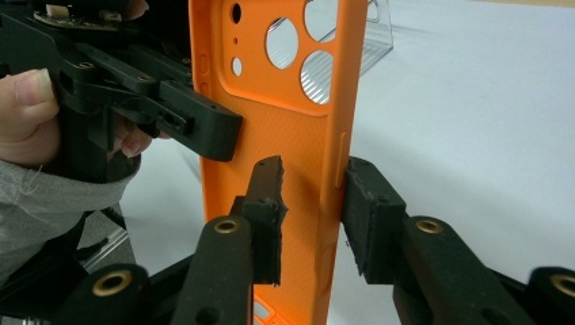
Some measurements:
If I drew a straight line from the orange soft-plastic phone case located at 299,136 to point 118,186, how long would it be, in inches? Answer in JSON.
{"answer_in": 6.6}
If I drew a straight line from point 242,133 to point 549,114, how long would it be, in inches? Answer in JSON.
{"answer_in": 10.0}
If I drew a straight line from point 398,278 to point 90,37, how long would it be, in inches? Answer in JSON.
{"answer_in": 6.8}
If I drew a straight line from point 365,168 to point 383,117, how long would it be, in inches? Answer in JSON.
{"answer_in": 9.0}
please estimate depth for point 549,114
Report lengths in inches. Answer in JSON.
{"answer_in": 9.2}
